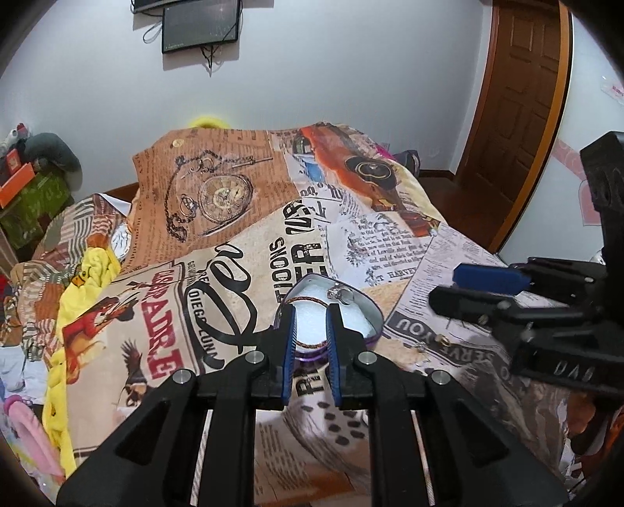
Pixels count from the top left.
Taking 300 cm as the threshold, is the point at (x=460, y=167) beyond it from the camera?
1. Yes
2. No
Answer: 2
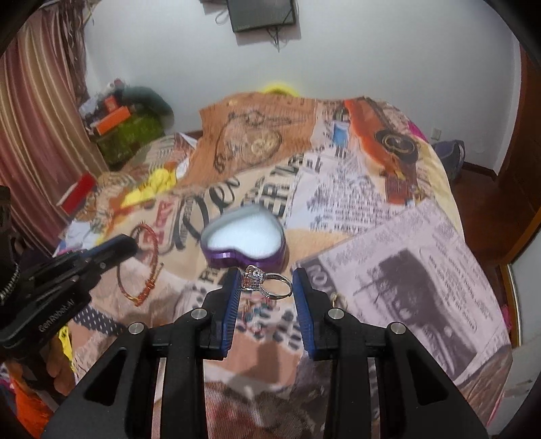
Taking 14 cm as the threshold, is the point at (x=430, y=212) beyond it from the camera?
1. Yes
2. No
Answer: 1
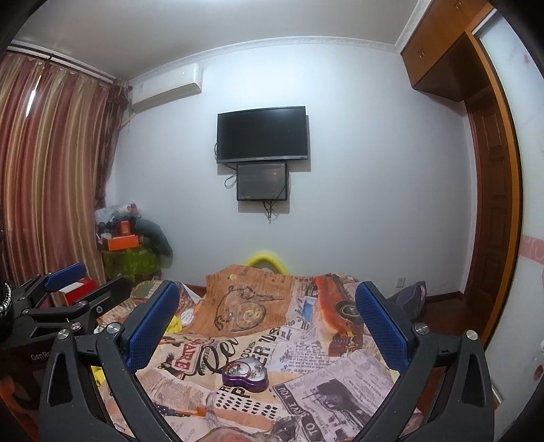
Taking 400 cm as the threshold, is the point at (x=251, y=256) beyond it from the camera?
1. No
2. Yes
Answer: 1
